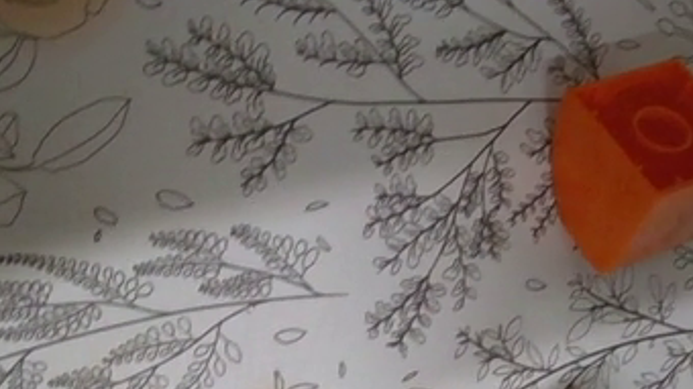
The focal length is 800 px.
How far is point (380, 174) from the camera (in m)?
0.167
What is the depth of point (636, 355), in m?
0.200
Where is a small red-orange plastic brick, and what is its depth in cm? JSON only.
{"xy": [653, 159], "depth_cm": 16.1}
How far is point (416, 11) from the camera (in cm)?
16.4
